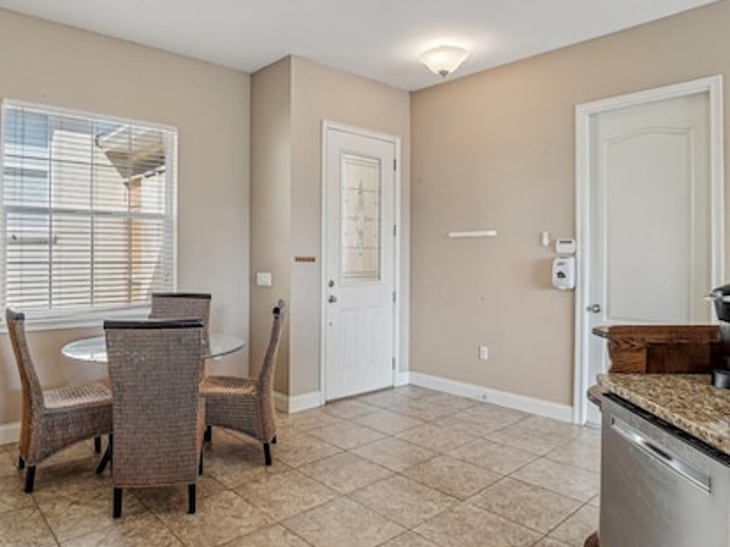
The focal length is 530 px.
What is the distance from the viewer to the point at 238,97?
458 centimetres

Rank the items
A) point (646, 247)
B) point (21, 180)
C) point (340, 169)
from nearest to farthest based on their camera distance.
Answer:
point (21, 180), point (646, 247), point (340, 169)

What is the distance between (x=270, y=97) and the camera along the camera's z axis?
176 inches

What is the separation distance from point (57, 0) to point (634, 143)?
159 inches

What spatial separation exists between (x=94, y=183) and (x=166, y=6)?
134 cm

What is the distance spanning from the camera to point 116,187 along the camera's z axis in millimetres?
3840

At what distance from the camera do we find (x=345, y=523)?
260cm

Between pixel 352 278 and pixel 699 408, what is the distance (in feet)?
11.4

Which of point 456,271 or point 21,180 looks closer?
point 21,180

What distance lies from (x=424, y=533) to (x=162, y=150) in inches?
129

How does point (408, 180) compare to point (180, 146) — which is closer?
point (180, 146)

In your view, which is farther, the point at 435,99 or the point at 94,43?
the point at 435,99

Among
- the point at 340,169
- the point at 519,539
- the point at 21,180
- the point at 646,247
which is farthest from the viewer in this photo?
the point at 340,169

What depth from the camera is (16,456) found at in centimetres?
314

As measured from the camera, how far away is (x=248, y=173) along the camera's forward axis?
4655mm

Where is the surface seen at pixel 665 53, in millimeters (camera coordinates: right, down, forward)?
(1995, -1479, 3805)

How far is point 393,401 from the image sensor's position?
474 centimetres

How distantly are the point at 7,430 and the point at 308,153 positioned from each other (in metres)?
2.98

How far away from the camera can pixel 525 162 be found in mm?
4522

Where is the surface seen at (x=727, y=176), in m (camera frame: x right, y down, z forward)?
(2.21, -0.60, 3.56)

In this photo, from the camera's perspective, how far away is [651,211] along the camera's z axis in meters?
3.95

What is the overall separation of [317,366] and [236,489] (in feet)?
5.66

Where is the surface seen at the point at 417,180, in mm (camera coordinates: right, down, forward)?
(492, -908, 5252)
